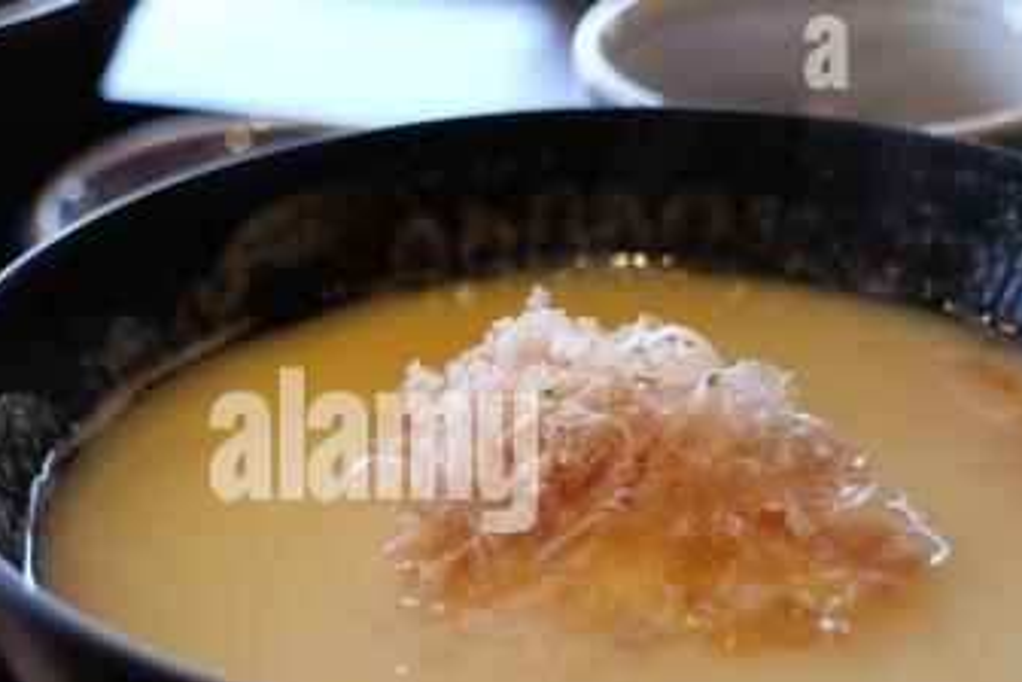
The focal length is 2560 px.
Prompt: Distance of the bonito flake topping from the lens? Roughly is fine.
Response: 37 cm

Prompt: Along its longest axis, how long is the bonito flake topping? Roughly is fine.
Response: 8 cm

